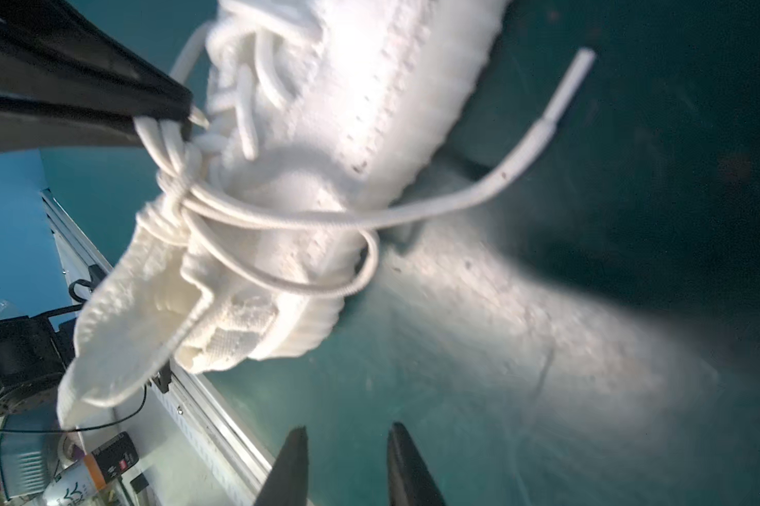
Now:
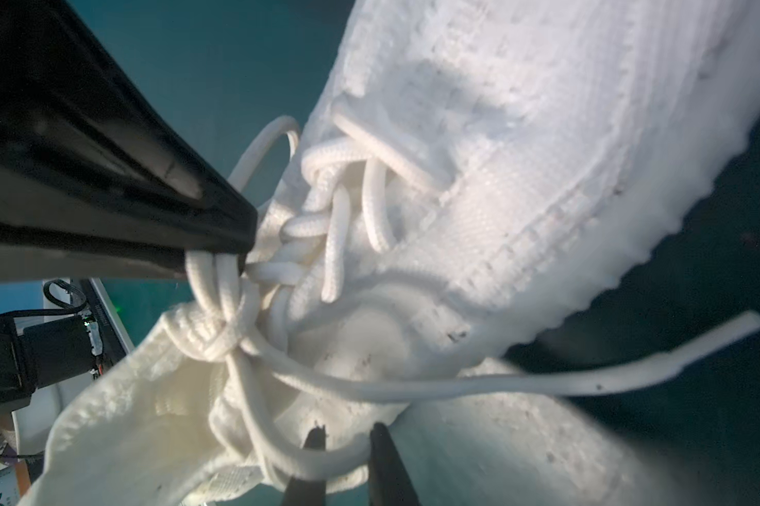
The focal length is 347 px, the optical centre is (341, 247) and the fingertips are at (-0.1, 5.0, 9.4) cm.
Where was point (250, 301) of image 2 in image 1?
[192, 156]
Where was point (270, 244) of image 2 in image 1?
[203, 125]
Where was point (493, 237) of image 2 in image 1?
[361, 70]
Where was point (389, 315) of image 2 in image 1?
[309, 171]
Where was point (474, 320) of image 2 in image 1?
[370, 149]
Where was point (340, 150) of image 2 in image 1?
[230, 26]
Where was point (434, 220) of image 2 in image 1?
[317, 71]
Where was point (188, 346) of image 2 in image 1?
[160, 231]
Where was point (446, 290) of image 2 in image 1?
[343, 132]
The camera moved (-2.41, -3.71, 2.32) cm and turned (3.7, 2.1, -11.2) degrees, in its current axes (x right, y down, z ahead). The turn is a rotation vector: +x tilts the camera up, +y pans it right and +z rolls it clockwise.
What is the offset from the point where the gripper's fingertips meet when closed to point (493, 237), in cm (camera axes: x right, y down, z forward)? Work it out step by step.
In image 1: (361, 70)
Lens distortion: small, but non-square pixels can throw off triangulation
Depth by eye ≈ 7.9 cm
Right of the camera = (x - centre x) × depth / focal length = (493 - 341) × 7.9 / 347 = 3.5 cm
Down from the camera = (y - centre y) × depth / focal length = (237 - 247) × 7.9 / 347 = -0.2 cm
Offset = (right, down, depth) - fingertips = (3.5, -0.2, 7.9) - (-0.1, 5.0, 9.4) = (3.6, -5.2, -1.5) cm
If I closed now, would that point be between the fingertips? no
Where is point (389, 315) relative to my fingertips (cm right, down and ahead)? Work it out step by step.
In image 1: (309, 171)
Lens distortion: small, but non-square pixels can throw off triangulation
Depth by eye ≈ 9.5 cm
Right of the camera = (x - centre x) × depth / focal length = (389 - 341) × 9.5 / 347 = 1.3 cm
Down from the camera = (y - centre y) × depth / focal length = (315 - 247) × 9.5 / 347 = 1.9 cm
Offset = (right, down, depth) - fingertips = (1.3, 1.9, 9.5) - (-0.1, 5.0, 9.4) = (1.4, -3.1, 0.1) cm
If I closed now, would that point be between the fingertips? no
